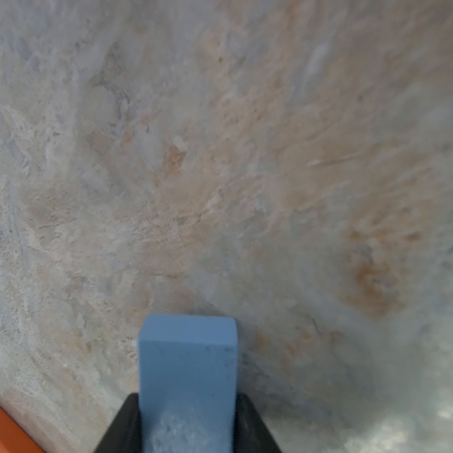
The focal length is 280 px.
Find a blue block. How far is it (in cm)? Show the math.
Location: (186, 346)
Endpoints: (140, 407), (234, 407)
Span in the image = 234 - 140 = 94 px
Actual span ≈ 2.7 cm
Distance from the camera = focal length · actual span / span in the image = 280 · 2.7 / 94 = 8.0 cm
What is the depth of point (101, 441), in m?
0.072
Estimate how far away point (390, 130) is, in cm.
6.2
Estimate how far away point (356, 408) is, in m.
0.081
